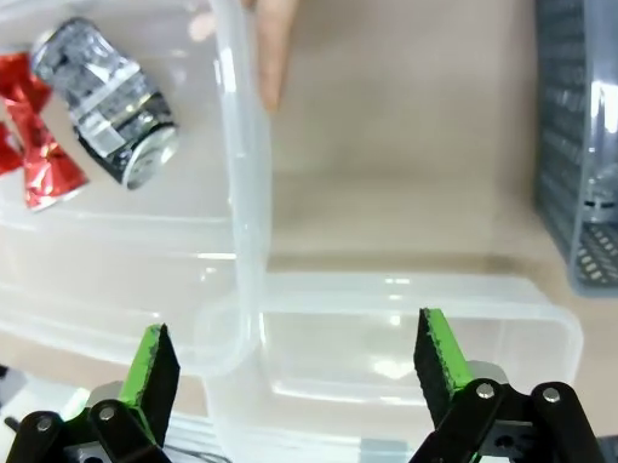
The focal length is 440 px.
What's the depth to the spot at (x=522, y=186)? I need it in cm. Roughly 36.1 cm
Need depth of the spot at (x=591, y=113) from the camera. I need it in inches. Roughly 8.8 in
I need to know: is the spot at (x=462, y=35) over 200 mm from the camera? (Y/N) Y
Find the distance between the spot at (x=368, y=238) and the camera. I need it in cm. Roughly 40.3 cm
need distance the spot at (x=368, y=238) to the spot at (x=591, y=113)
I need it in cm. Roughly 22.9 cm
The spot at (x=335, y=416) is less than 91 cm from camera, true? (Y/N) Y
